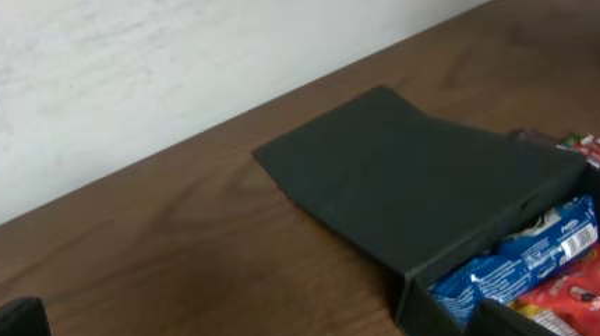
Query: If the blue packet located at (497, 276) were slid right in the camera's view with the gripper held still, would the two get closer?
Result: No.
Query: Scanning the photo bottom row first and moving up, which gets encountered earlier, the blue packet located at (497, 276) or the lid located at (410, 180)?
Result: The blue packet.
